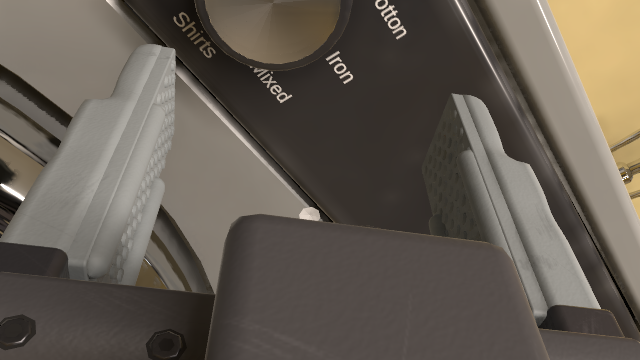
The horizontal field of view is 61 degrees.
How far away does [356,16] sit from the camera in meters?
0.19

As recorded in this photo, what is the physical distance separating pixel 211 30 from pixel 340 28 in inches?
1.61

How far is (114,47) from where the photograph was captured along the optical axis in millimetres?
201

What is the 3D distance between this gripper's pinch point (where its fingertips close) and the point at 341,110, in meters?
0.06

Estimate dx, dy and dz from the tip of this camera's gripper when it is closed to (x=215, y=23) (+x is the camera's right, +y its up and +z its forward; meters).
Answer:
(-0.029, 0.029, 0.012)

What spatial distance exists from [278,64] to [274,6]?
0.066ft

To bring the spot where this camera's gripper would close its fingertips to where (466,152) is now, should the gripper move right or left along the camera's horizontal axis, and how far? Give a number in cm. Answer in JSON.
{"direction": "right", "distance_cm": 3.9}

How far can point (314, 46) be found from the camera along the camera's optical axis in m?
0.17

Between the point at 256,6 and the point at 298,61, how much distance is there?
2.3 centimetres

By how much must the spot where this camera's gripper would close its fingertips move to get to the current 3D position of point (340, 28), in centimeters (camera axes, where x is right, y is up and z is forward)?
(1.0, 2.9, 1.5)

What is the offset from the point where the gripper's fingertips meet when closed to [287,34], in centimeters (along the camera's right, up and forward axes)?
(-0.7, 2.7, 1.5)

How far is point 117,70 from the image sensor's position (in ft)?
0.68

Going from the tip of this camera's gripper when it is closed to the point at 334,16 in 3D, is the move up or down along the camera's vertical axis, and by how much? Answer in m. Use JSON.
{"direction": "up", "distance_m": 0.031}

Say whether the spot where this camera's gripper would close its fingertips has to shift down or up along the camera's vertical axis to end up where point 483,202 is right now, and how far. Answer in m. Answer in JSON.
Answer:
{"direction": "down", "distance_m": 0.024}

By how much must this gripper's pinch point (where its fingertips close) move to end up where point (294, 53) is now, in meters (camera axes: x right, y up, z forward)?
(-0.005, 0.022, 0.019)

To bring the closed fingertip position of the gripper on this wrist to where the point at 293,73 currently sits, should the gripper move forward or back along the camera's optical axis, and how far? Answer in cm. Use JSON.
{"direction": "forward", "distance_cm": 4.7}

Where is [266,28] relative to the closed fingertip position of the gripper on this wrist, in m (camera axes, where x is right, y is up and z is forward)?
(-0.014, 0.028, 0.014)

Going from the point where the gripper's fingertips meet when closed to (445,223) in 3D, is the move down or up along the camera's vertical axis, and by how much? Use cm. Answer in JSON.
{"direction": "down", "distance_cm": 3.1}

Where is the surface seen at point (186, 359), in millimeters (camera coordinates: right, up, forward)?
(-16, -22, 66)

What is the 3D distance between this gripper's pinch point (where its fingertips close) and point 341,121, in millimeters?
63
